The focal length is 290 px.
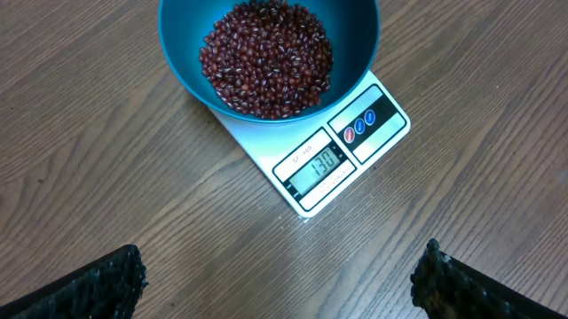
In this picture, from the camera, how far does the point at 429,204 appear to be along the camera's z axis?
11.92 inches

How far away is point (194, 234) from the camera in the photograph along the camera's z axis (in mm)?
286

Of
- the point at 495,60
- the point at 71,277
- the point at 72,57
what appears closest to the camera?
the point at 71,277

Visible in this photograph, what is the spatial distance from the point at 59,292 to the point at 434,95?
353mm

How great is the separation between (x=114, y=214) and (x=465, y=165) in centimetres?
37.1

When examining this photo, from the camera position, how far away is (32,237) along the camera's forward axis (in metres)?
0.278

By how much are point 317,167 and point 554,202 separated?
264 millimetres

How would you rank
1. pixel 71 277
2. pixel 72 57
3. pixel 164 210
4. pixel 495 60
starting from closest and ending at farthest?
1. pixel 71 277
2. pixel 164 210
3. pixel 72 57
4. pixel 495 60

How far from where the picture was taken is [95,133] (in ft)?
0.976

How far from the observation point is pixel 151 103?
30.5 cm

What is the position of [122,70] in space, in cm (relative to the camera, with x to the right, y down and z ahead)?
(-17.7, -9.8, 30.9)

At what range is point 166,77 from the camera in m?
0.311

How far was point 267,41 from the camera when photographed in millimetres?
264

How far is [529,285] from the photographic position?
0.965 feet

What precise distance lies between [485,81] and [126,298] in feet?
1.283

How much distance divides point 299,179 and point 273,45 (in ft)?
0.418

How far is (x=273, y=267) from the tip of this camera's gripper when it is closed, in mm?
203

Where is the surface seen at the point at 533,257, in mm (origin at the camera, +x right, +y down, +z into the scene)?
(261, 102, 299)

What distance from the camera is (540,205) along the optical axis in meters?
0.308

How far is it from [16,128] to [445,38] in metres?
0.479

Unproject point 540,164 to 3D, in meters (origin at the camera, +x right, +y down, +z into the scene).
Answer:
(0.283, 0.004, 0.316)

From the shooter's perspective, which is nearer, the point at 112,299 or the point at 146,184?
the point at 112,299

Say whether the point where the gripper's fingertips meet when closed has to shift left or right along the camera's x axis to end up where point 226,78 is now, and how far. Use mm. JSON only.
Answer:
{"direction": "left", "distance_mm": 52}

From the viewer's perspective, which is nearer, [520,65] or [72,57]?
[72,57]

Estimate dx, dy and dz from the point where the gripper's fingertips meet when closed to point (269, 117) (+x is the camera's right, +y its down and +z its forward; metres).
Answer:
(-0.013, -0.072, 0.164)

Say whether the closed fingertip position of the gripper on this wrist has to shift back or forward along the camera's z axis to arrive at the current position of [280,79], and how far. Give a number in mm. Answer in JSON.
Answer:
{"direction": "forward", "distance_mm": 159}

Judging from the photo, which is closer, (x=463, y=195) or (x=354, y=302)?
(x=354, y=302)
